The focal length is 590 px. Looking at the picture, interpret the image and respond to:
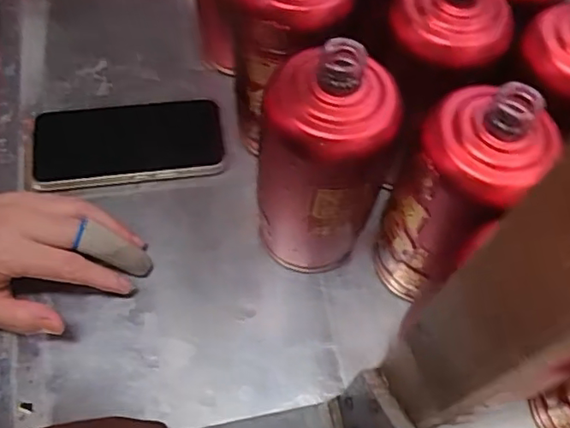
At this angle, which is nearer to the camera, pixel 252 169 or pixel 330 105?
pixel 330 105

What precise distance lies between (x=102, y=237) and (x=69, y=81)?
0.184 meters

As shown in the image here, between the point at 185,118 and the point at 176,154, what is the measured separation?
0.105 feet

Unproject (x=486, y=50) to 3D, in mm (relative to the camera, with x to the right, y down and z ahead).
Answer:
(124, -100, 365)

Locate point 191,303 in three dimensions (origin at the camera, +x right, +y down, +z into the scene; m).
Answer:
(-0.069, 0.066, 0.434)

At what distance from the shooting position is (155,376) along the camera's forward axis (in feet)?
1.342

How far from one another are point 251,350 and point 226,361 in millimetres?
19

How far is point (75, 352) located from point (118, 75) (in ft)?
0.810

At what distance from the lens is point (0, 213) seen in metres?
0.400

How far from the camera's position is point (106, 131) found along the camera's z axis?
0.494 meters

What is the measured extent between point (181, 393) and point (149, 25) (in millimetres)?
336

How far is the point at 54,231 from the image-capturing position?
40.2cm

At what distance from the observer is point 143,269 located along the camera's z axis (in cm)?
43.6

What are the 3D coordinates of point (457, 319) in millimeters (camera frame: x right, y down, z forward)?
(62, 38, 213)

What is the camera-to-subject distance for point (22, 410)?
38.8 cm

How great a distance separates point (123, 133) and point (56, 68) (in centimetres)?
9.5

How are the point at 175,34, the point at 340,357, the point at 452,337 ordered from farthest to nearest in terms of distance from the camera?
1. the point at 175,34
2. the point at 340,357
3. the point at 452,337

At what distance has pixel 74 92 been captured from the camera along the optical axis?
516 millimetres

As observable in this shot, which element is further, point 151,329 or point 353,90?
point 151,329

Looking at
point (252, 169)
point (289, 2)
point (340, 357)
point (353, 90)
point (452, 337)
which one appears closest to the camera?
point (452, 337)

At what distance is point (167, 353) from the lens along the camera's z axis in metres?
0.417

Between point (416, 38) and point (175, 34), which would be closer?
point (416, 38)

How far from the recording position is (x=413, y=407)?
0.909ft
